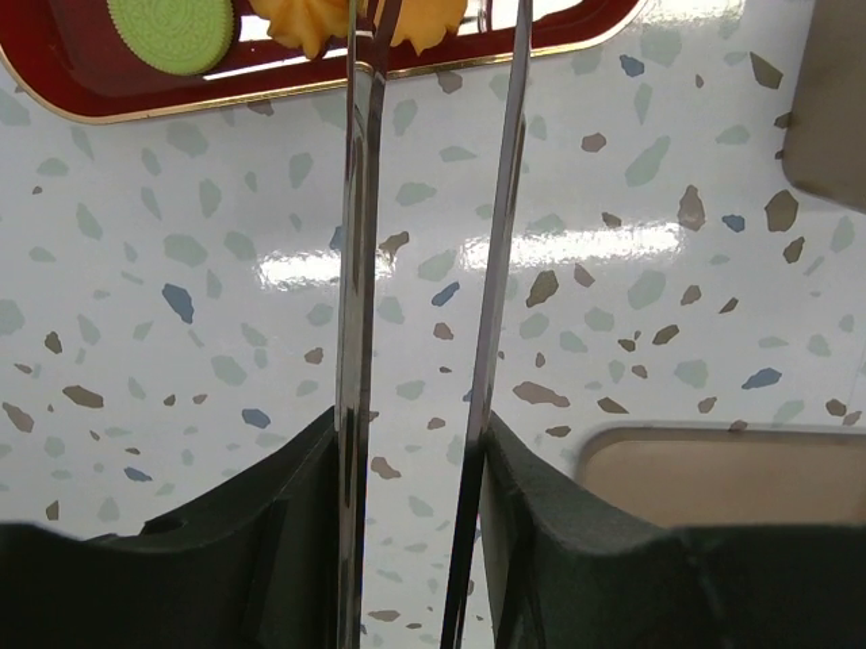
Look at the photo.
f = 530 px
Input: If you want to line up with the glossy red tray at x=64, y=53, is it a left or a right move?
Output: left
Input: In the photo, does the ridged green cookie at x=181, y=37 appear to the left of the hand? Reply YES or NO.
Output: YES
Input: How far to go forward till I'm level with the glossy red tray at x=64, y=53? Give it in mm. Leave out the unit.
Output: 140
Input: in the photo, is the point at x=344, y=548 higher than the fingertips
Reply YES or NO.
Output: NO
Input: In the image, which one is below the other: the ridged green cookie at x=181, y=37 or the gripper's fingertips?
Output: the gripper's fingertips
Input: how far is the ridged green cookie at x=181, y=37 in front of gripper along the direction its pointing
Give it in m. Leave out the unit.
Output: 0.13
